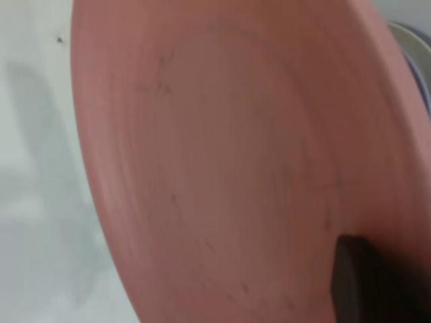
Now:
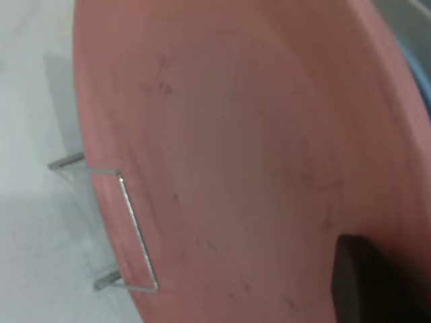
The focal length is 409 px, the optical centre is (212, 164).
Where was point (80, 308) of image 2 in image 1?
[89, 232]
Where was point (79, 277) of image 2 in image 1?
[92, 209]
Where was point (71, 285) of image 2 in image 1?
[85, 214]
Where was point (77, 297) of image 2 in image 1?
[88, 224]
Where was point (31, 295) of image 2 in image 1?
[57, 215]
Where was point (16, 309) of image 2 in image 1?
[45, 222]
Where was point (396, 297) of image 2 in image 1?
on the gripper
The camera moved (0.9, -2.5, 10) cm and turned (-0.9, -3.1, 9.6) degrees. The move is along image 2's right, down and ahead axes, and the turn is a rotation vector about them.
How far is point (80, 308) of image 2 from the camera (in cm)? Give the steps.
Same point in image 1: (89, 232)
Lens distortion: small
Corrected for the turn = (89, 232) rotated by (0.9, 3.1, -9.6) degrees = (125, 242)
Shift in y = 242 - 308 = -66 px
Pixels from centre = 242 - 164 = 78 px
Depth = (focal length * move down - pixels from centre * move ahead) / shift = (409 * (-2.5) - 78 * 10) / (-66) = (-1022.5 - 780) / (-66) = -1802.5 / (-66) = 27.3 cm
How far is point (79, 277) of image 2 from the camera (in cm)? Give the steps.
Same point in image 1: (92, 209)
Lens distortion: small
Corrected for the turn = (92, 209) rotated by (0.9, 3.1, -9.6) degrees = (124, 219)
Shift in y = 219 - 277 = -58 px
Pixels from centre = 219 - 164 = 55 px
Depth = (focal length * move down - pixels from centre * move ahead) / shift = (409 * (-2.5) - 55 * 10) / (-58) = (-1022.5 - 550) / (-58) = -1572.5 / (-58) = 27.1 cm
